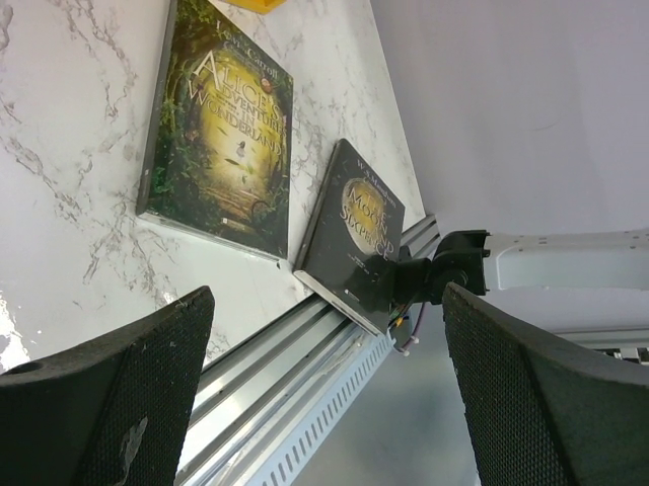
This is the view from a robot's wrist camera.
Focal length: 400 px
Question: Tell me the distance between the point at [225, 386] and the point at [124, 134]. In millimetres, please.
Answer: 207 mm.

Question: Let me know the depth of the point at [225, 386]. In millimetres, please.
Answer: 319 mm.

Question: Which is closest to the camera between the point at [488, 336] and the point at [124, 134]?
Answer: The point at [488, 336].

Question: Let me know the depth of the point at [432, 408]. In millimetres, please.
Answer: 652 mm.

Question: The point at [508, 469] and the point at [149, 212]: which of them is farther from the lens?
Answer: The point at [149, 212].

